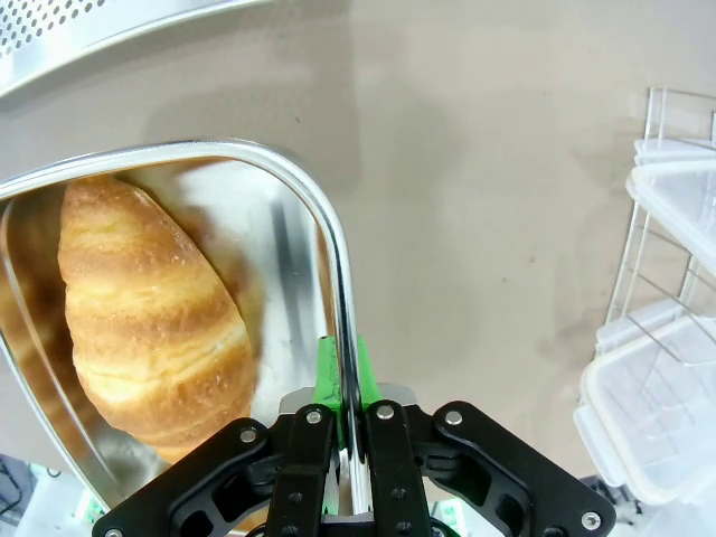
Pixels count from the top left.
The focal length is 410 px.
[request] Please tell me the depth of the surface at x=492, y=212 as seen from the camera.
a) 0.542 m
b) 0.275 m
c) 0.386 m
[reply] b
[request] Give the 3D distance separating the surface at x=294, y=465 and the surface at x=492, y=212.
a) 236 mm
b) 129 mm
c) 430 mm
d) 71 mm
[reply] a
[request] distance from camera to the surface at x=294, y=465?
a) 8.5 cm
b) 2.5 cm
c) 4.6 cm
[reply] a
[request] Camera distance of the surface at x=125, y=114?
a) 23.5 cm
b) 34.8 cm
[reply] a
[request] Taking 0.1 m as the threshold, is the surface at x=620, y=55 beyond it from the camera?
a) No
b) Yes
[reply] b
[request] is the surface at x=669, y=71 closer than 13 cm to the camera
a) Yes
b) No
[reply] b
